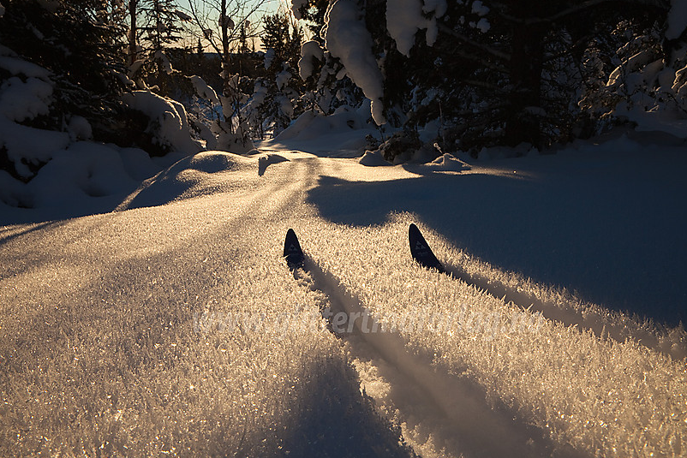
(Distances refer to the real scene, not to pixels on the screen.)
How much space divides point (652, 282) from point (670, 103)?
971cm

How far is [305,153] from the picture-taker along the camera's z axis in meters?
8.11

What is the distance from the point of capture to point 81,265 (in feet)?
5.67

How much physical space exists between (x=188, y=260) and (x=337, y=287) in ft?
2.49

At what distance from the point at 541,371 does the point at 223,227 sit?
189cm

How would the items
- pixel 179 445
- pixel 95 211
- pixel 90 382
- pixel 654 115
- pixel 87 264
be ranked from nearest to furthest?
pixel 179 445, pixel 90 382, pixel 87 264, pixel 95 211, pixel 654 115

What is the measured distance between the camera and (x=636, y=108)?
887cm

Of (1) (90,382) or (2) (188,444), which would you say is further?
(1) (90,382)

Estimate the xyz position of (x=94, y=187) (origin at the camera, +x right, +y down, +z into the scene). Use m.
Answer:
(-3.02, -0.51, 4.38)

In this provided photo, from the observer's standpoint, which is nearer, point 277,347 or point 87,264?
point 277,347

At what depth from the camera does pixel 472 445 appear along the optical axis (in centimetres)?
74

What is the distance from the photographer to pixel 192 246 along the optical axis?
6.28 ft

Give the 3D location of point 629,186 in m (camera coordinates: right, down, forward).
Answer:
(1.99, -0.30, 2.54)

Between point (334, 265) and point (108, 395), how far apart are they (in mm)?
957

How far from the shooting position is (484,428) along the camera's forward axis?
780 mm

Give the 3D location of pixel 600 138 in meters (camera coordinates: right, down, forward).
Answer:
(3.40, -1.20, 4.82)

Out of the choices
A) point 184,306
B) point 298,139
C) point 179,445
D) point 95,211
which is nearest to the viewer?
point 179,445

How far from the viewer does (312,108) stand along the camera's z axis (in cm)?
1449

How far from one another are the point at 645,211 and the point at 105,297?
2.67 m

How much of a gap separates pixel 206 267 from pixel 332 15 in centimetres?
425

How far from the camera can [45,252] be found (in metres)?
1.97

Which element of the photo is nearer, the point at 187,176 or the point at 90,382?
the point at 90,382

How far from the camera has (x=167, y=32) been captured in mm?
11729
